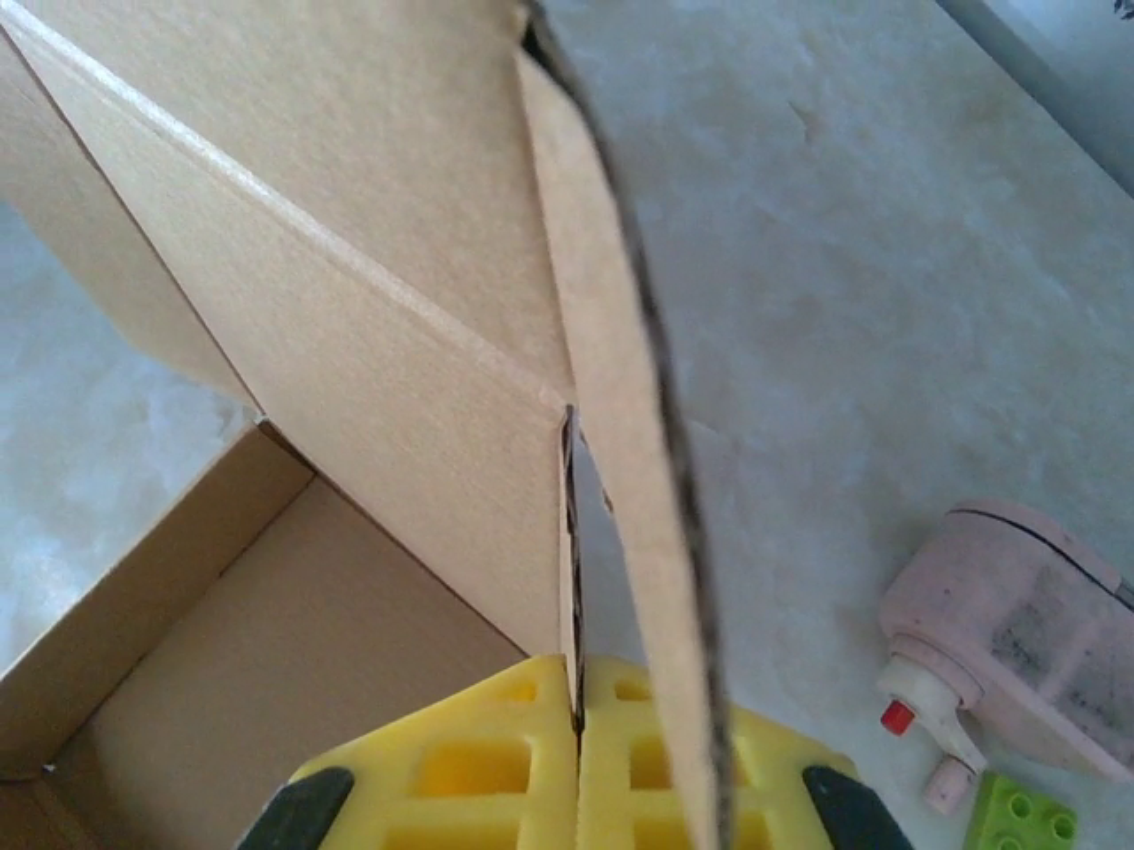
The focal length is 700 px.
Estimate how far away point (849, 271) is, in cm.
33.3
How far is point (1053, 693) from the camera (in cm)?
22.6
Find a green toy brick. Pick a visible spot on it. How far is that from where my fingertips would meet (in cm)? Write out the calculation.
Where the fingertips would meet: pixel (572, 695), depth ~ 9.3 cm
Green toy brick: pixel (1019, 819), depth ~ 25.4 cm
Forward = object depth - fingertip depth = 25.4 - 9.3 = 16.1 cm
Right of the fingertips ~ 16.6 cm
Down from the fingertips ~ 10.7 cm
Distance = sqrt(forward**2 + right**2 + down**2) = sqrt(16.1**2 + 16.6**2 + 10.7**2) = 25.5 cm
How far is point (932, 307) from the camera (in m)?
0.329
